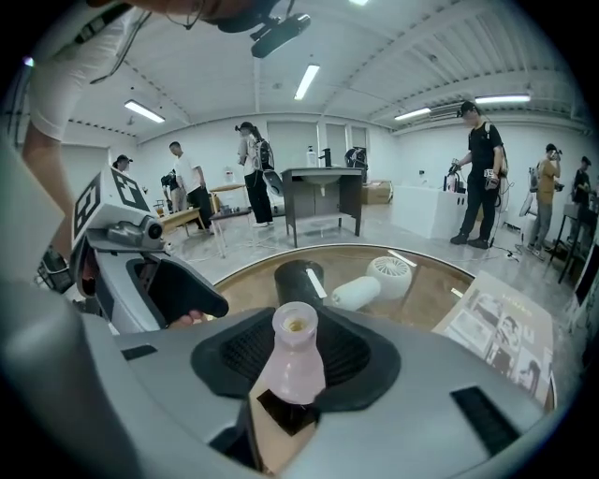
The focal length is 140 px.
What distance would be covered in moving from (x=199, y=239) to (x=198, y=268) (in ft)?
3.19

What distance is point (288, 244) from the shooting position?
60.72 inches

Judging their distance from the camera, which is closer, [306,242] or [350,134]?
[306,242]

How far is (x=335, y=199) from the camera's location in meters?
1.83

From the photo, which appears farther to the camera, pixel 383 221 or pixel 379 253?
pixel 383 221

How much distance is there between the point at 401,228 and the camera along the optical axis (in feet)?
5.61

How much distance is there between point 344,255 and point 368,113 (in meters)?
5.58

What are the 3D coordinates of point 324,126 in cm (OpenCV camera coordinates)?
(87.9, -350.6, 377.5)

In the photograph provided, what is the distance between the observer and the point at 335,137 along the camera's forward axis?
403.6cm

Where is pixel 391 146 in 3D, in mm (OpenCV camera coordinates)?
(3698, -3531, 4323)

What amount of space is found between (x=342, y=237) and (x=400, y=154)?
18.675 ft

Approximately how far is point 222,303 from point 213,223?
1.29m

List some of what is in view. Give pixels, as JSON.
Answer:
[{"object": "small container", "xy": [298, 361]}]

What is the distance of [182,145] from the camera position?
2.99 meters

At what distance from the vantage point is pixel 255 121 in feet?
10.77

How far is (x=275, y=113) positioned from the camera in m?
3.33

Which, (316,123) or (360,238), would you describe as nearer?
(360,238)

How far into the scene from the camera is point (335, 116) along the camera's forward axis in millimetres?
3669
